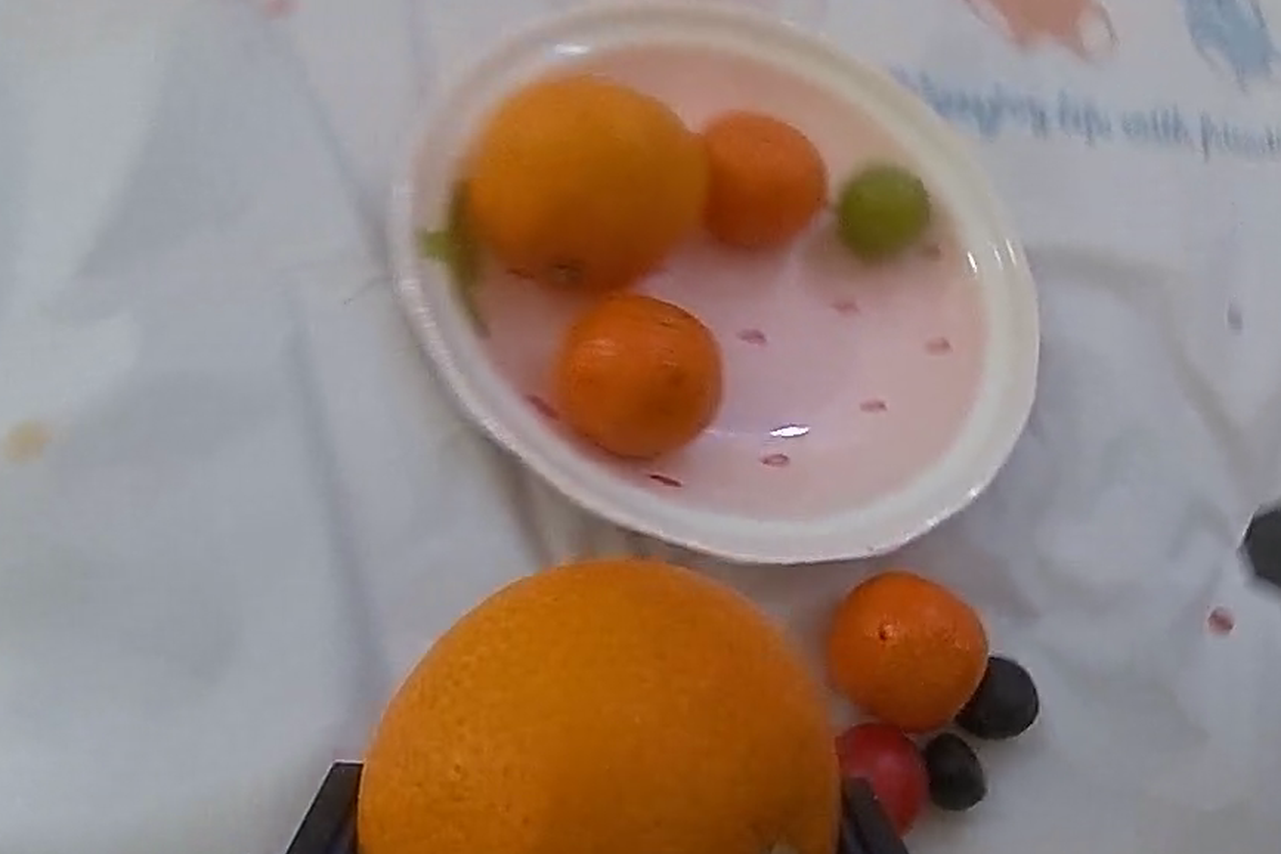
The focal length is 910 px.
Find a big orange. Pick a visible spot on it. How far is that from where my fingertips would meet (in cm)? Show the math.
Where the fingertips would meet: pixel (595, 798), depth ≈ 13.1 cm
Big orange: pixel (596, 837), depth ≈ 8.3 cm
Forward = object depth − fingertip depth = 8.3 − 13.1 = -4.8 cm
Right of the fingertips ≈ 0.0 cm
Down from the fingertips ≈ -0.9 cm
Total distance = √(forward² + right² + down²) = √((-4.8)² + 0.0² + (-0.9)²) = 4.9 cm
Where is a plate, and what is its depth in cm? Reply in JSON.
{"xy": [875, 389], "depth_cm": 27.0}
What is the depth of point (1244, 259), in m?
0.313
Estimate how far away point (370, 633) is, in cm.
20.9
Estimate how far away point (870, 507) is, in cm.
23.9
